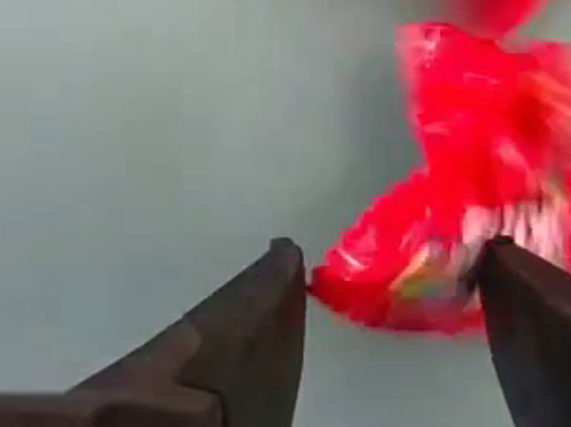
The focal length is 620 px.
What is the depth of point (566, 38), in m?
0.157
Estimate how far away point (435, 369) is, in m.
0.142
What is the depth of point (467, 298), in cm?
10.2
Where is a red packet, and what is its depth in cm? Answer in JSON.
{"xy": [477, 181], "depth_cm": 10.5}
